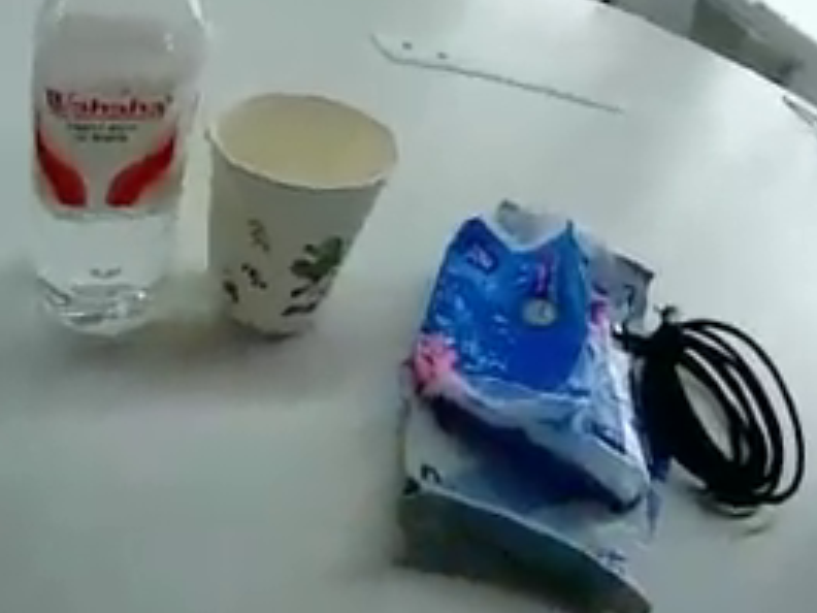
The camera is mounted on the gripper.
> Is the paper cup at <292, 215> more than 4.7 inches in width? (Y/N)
N
